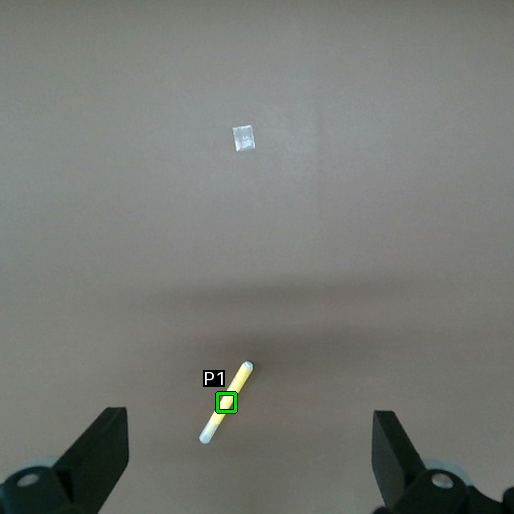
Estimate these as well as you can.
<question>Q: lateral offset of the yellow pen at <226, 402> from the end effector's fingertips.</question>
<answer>Left 0.060 meters</answer>
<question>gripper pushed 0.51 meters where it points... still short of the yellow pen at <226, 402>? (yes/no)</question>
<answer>No</answer>
